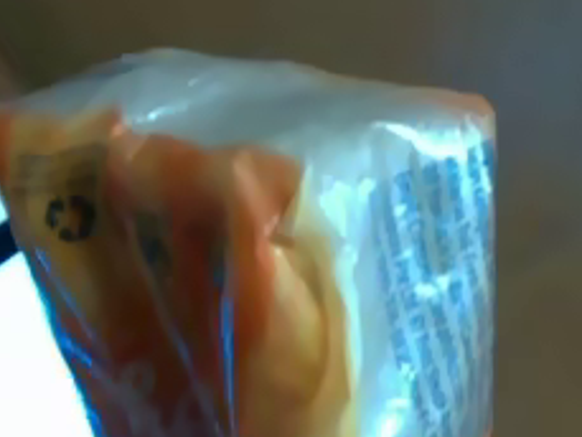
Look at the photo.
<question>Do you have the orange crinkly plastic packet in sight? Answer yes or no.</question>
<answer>Yes</answer>
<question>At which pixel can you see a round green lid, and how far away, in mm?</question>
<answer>Round green lid not visible</answer>
